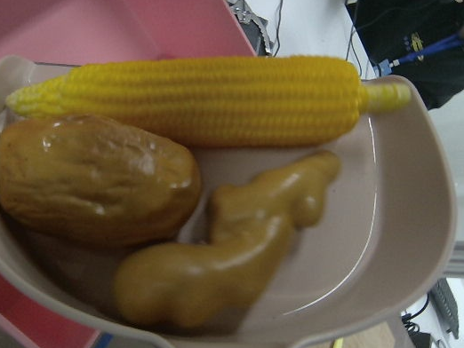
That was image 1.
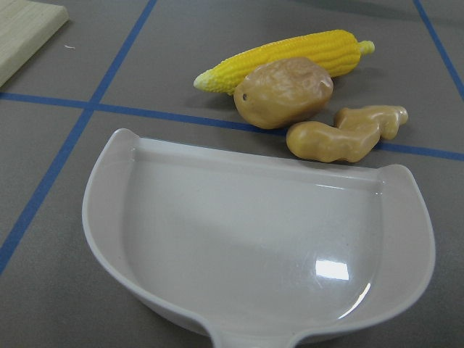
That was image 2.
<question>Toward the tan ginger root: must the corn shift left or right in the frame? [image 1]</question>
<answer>left</answer>
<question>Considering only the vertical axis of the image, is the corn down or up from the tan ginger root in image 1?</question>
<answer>up</answer>
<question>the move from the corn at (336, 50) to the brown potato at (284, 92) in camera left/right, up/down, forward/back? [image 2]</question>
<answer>left by 6.3 centimetres; down by 5.9 centimetres; back by 6.5 centimetres</answer>
